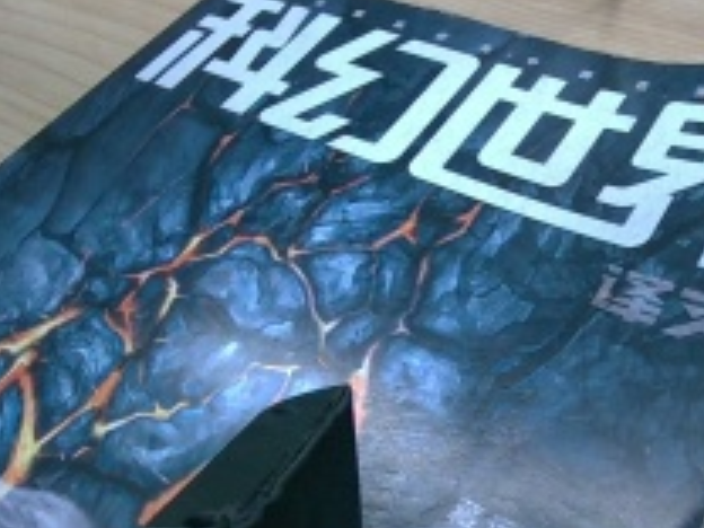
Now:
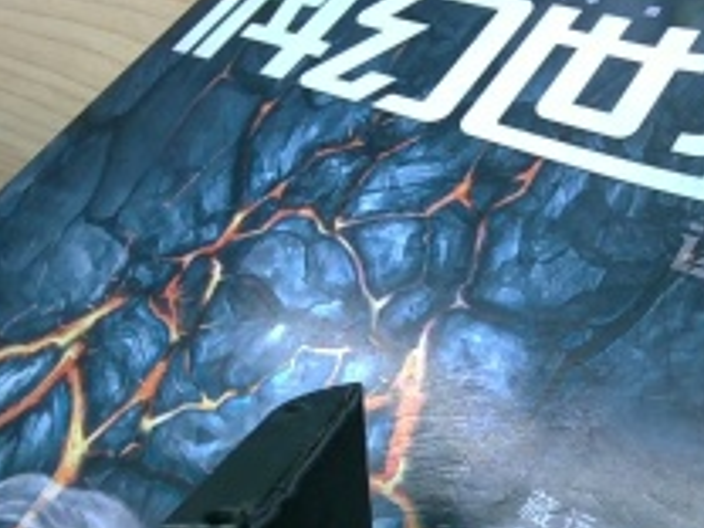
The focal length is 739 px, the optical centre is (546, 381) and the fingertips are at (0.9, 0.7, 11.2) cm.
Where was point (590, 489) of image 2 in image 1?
[512, 497]
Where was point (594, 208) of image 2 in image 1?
[525, 248]
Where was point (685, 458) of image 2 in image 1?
[595, 472]
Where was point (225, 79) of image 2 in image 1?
[186, 110]
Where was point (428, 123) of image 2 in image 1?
[378, 164]
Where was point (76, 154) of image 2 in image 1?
[34, 170]
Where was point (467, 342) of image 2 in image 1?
[407, 364]
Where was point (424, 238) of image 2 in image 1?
[371, 269]
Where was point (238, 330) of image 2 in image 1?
[192, 345]
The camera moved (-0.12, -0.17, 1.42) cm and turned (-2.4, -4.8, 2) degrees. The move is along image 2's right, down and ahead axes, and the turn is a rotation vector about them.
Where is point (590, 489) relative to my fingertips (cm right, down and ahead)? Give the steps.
Match in image 1: (512, 497)
Lens distortion: small
Without the rotation = (512, 497) rotated by (2.4, 4.8, -2) degrees = (577, 465)
Disparity in y = 465 - 489 = -24 px
Pixels from centre = 465 - 381 = 84 px
Depth = (focal length × move down - pixels from centre × move ahead) / disparity = (739 × (-0.17) - 84 × 1.42) / (-24) = (-125.63 - 119.28) / (-24) = -244.91 / (-24) = 10.2 cm
Right of the camera = (x - centre x) × depth / focal length = (590 - 546) × 10.2 / 739 = 0.6 cm
Down from the camera = (y - centre y) × depth / focal length = (489 - 381) × 10.2 / 739 = 1.5 cm
From the fingertips = (right, down, depth) - fingertips = (0.6, 1.5, 10.2) - (0.9, 0.7, 11.2) = (-0.3, 0.8, -1.0) cm
Would the fingertips close on that exact spot? yes
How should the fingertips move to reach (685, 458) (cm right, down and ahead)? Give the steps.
Match in image 1: (595, 472)
Lens distortion: small
Without the rotation = (595, 472) rotated by (2.4, 4.8, -2) degrees = (660, 439)
Disparity in x = 660 - 685 = -25 px
Pixels from centre = 660 - 546 = 114 px
Depth = (focal length × move right - pixels from centre × move ahead) / disparity = (739 × (-0.12) - 114 × 1.42) / (-25) = (-88.68 - 161.88) / (-25) = -250.56 / (-25) = 10.0 cm
Right of the camera = (x - centre x) × depth / focal length = (685 - 546) × 10.0 / 739 = 1.9 cm
Down from the camera = (y - centre y) × depth / focal length = (458 - 381) × 10.0 / 739 = 1.0 cm
From the fingertips = (right, down, depth) - fingertips = (1.9, 1.0, 10.0) - (0.9, 0.7, 11.2) = (1.0, 0.3, -1.2) cm
Would the fingertips close on that exact spot? yes
